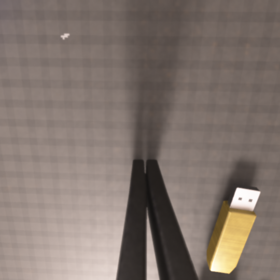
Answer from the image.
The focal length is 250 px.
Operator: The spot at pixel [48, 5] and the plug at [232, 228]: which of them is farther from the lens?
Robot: plug at [232, 228]
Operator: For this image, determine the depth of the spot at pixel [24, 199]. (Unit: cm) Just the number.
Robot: 14
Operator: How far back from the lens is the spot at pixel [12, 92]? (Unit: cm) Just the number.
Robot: 12
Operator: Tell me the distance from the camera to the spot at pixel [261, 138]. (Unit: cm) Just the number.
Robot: 13
